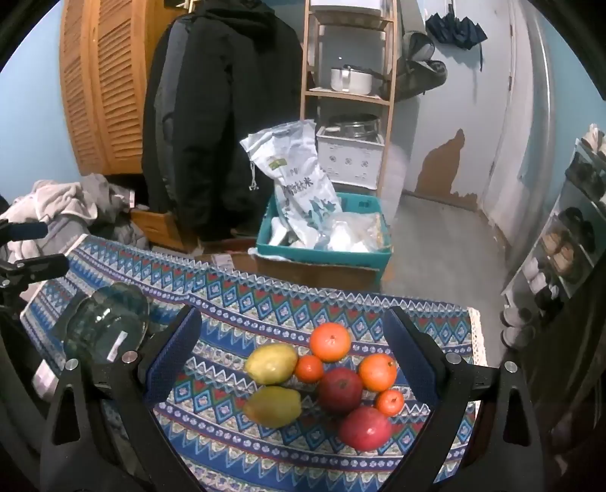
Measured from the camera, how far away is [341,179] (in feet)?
2.527

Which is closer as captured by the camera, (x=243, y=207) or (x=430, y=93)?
(x=243, y=207)

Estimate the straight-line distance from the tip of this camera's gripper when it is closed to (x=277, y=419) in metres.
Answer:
0.230

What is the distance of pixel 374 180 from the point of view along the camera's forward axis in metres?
0.738

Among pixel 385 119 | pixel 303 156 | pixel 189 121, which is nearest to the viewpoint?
pixel 189 121

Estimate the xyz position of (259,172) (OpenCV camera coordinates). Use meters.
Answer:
(-0.089, -0.194, 0.600)

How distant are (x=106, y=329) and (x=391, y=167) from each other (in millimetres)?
1228

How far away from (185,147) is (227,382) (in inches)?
22.28

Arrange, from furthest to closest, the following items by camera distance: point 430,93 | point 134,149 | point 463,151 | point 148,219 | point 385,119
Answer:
1. point 463,151
2. point 430,93
3. point 148,219
4. point 385,119
5. point 134,149

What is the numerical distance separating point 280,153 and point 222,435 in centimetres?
62.1

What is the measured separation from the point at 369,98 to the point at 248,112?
380 mm

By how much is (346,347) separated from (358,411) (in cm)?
10.8

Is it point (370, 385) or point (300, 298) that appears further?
point (300, 298)

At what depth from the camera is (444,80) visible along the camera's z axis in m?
0.488

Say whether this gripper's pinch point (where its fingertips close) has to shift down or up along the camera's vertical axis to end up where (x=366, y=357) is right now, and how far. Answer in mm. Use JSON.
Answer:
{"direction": "down", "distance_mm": 143}

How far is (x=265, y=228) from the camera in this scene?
656mm

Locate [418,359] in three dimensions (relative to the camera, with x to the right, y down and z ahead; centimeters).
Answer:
(4.9, 4.5, 7.4)

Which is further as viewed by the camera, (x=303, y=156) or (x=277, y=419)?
(x=303, y=156)

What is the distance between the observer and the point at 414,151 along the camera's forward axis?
52.51 inches

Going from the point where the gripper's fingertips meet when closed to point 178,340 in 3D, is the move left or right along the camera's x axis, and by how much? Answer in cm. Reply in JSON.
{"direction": "left", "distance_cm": 5.0}

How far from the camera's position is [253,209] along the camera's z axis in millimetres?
736

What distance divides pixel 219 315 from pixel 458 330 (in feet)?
1.537

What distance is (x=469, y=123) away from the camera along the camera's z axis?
41.67 inches

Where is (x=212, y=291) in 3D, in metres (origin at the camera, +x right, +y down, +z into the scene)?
(-0.158, 0.093, 0.435)

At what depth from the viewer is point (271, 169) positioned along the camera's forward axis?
0.568 metres

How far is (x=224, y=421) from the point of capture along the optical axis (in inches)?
10.58

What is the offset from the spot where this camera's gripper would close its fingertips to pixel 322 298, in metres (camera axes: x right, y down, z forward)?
(0.053, 0.063, 0.294)
